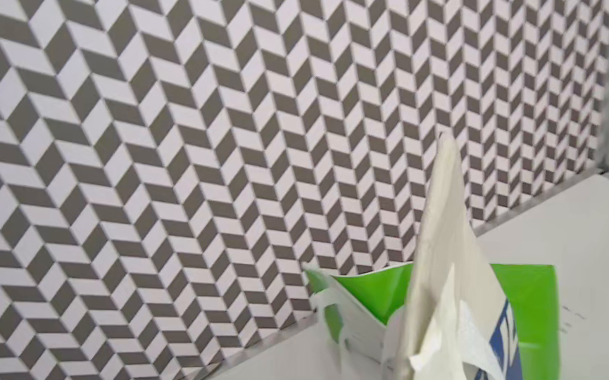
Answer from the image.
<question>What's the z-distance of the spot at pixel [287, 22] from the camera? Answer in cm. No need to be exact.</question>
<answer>49 cm</answer>
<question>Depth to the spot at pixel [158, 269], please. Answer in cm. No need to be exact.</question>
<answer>53 cm</answer>
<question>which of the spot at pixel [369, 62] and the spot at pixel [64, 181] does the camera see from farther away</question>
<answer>The spot at pixel [369, 62]</answer>
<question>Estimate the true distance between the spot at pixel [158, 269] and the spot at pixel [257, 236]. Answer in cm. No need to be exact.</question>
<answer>11 cm</answer>
